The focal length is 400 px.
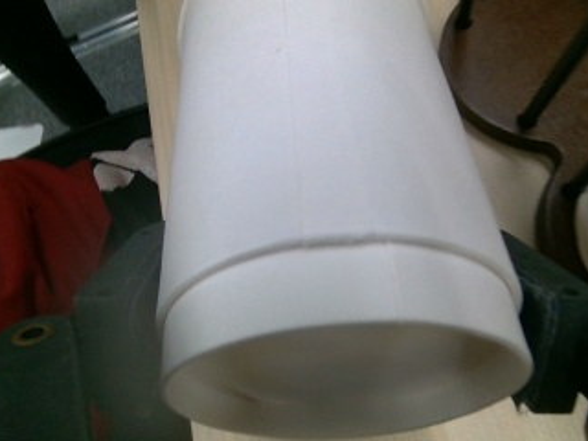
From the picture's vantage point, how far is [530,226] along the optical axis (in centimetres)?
18.3

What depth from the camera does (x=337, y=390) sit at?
0.08 meters

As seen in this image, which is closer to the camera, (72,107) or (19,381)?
(19,381)

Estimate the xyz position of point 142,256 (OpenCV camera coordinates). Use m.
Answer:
(-0.030, 0.007, 0.077)

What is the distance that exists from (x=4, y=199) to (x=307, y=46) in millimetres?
321

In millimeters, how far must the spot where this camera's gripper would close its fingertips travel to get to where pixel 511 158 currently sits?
134

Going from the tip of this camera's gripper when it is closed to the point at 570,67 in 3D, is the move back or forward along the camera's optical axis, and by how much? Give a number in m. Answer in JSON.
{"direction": "forward", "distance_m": 0.034}

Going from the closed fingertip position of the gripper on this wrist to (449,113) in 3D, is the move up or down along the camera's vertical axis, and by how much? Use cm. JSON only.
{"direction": "up", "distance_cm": 2.6}

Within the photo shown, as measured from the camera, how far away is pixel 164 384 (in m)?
0.06

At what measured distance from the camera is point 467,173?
2.73 inches

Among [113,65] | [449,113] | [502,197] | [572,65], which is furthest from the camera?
[113,65]

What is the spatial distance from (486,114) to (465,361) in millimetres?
153

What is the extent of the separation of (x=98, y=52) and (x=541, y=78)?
1317mm

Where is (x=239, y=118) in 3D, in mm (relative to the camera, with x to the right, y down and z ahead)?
(-9, -17, 66)

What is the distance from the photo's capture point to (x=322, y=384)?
0.08 m

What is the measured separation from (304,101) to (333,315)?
0.03m

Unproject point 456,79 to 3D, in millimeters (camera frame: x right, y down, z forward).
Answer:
(82, -71, 202)

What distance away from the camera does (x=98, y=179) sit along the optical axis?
0.33 meters

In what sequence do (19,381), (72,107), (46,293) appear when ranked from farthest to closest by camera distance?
(72,107) > (46,293) > (19,381)

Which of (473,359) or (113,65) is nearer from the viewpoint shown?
(473,359)

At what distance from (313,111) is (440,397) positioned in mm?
63

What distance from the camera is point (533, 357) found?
0.07 metres

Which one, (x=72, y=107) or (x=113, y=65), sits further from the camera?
(x=113, y=65)

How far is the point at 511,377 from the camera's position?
0.07 m

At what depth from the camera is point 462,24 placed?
0.684ft

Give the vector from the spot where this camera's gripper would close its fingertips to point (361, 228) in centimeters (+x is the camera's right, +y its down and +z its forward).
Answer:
(0.4, -0.5, -5.8)
